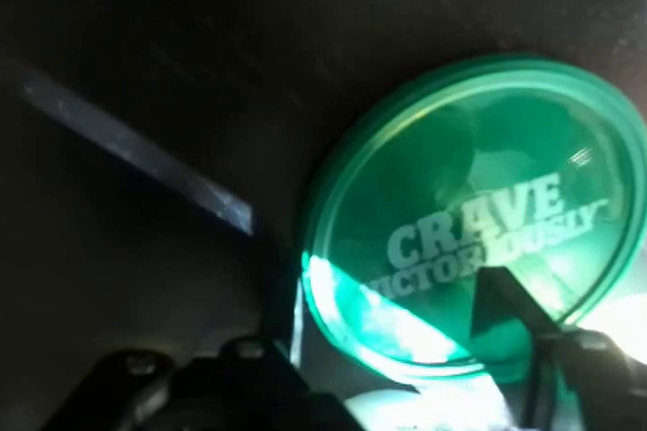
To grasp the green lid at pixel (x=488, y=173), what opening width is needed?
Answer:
About 8.6 centimeters, judging by the image.
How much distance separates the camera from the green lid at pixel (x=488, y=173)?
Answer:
15.8 centimeters.
